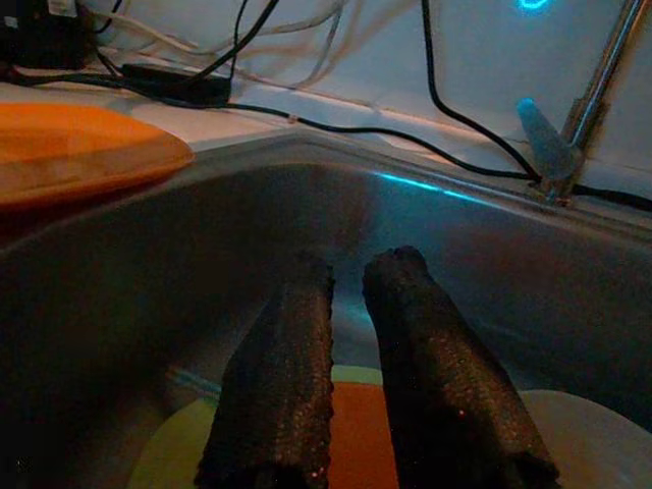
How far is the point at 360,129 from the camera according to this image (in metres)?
0.474

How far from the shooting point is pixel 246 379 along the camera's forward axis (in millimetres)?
63

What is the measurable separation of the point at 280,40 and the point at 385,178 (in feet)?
0.791

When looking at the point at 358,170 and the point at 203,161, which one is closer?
the point at 203,161

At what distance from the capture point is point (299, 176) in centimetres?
38.0

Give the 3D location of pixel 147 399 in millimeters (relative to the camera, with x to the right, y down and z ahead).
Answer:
(-127, 115, 290)

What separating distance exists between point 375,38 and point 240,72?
0.610 ft

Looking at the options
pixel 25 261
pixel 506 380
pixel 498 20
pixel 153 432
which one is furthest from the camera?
pixel 498 20

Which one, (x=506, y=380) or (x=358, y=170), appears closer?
(x=506, y=380)

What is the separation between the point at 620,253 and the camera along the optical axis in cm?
31.9

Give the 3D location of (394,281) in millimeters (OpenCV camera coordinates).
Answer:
(15, 9, 87)

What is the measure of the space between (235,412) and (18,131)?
32.2cm

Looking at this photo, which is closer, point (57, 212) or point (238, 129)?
point (57, 212)

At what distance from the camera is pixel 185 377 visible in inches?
12.20

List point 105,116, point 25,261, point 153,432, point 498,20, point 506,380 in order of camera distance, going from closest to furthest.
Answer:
point 506,380 → point 25,261 → point 153,432 → point 105,116 → point 498,20

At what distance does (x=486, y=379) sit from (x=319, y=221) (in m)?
0.341

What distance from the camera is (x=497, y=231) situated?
35.8 cm

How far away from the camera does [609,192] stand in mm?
384

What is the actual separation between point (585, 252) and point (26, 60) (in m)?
0.692

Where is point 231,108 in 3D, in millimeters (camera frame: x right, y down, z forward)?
(-118, -166, 516)

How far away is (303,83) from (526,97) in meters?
0.255

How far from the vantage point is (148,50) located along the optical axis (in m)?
0.586

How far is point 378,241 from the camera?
1.319ft
